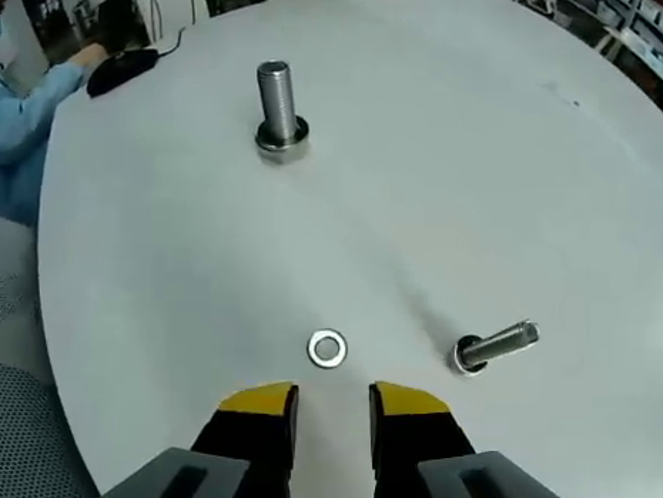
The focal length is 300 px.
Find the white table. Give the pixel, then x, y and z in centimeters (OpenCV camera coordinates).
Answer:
(445, 169), at (8.0, -5.6, 19.6)

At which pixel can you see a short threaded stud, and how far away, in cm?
(494, 344), 10.1 cm

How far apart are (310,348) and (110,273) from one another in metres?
0.139

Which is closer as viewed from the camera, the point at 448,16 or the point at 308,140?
the point at 308,140

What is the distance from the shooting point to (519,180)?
19.4cm

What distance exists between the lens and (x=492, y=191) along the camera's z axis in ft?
0.614

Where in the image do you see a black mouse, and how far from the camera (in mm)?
[124,70], 272 mm

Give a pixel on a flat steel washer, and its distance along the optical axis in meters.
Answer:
(328, 350), 0.141 meters

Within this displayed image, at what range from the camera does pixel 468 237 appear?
6.69 inches

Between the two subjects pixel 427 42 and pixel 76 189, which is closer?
pixel 76 189

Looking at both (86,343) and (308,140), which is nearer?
(86,343)

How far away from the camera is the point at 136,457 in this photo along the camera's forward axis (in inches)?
4.23

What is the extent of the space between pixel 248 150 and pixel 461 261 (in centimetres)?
16.0

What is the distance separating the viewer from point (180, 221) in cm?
17.6

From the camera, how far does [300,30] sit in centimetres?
31.4

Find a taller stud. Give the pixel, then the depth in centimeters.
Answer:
(278, 104), 16.1 centimeters

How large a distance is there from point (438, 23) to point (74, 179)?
518 mm

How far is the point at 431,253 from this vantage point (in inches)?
6.50

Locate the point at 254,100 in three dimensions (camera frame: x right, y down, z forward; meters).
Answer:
(-0.066, -0.129, 0.234)

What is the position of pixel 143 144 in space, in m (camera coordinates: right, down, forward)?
(-0.163, -0.091, 0.215)

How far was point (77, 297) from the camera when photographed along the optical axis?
0.490 ft
